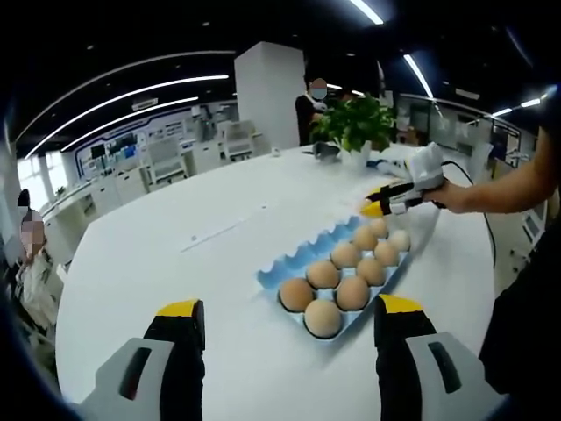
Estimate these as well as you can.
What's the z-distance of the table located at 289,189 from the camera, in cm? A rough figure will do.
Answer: ~58 cm
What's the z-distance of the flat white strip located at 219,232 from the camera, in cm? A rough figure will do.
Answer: ~40 cm
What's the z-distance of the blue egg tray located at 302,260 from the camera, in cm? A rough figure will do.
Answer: ~28 cm
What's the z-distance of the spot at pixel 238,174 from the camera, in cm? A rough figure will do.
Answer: ~78 cm
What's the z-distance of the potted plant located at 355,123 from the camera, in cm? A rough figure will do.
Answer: ~60 cm
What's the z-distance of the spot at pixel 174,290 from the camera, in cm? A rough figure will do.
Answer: ~25 cm
